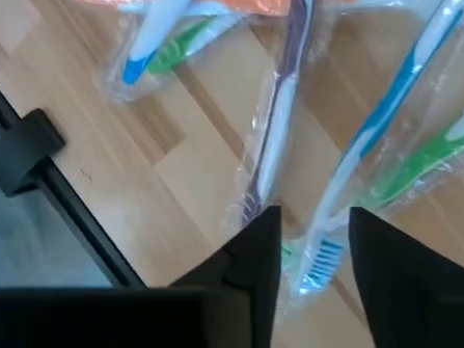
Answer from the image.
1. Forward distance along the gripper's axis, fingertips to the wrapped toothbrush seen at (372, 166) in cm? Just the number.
4.8
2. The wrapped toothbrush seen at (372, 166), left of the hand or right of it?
right
